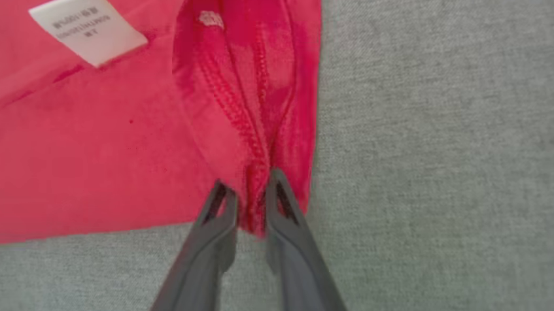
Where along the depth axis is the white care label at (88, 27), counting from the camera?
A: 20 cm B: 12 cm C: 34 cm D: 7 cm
B: 12 cm
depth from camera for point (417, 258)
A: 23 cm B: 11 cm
B: 11 cm
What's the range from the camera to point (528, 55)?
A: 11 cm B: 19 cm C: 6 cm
A: 11 cm
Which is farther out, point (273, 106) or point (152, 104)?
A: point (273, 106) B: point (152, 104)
B: point (152, 104)
